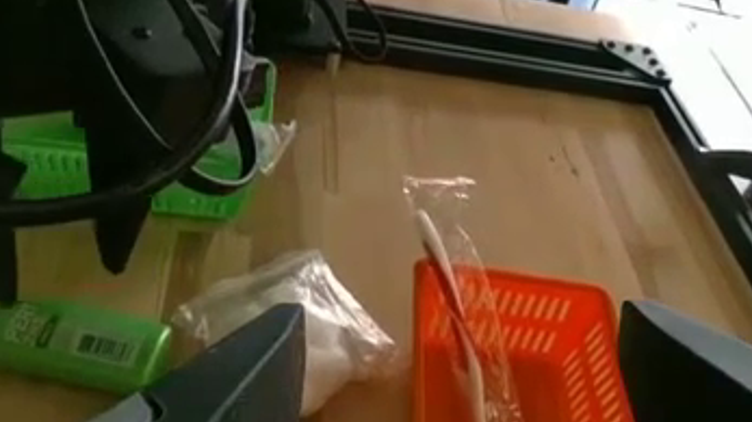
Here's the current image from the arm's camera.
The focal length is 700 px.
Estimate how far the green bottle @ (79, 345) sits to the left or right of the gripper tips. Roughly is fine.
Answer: left 17 centimetres
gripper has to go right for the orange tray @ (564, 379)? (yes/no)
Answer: yes
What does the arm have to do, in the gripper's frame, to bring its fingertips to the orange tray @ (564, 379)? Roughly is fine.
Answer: right 8 centimetres, down 18 centimetres, forward 25 centimetres
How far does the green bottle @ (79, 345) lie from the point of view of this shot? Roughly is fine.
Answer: 33 centimetres
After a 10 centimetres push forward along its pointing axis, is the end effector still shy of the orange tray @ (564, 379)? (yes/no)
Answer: yes
